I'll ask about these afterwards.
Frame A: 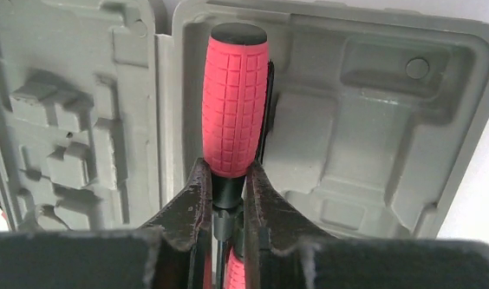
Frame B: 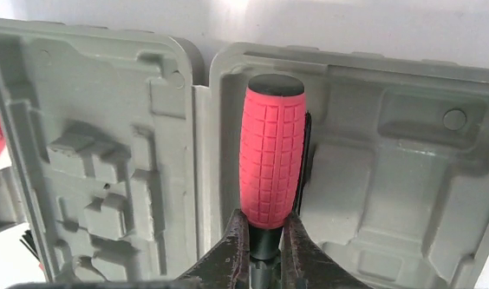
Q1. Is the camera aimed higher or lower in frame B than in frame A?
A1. higher

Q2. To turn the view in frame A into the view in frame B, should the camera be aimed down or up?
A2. up

